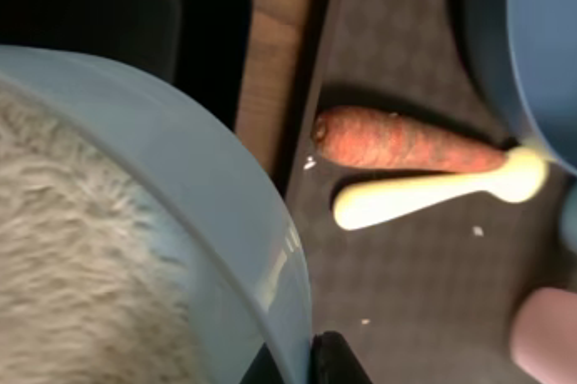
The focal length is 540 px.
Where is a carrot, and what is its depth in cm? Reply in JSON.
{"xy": [367, 139], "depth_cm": 23.3}
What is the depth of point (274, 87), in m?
0.236
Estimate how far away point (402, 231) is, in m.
0.290
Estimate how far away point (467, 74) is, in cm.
29.4
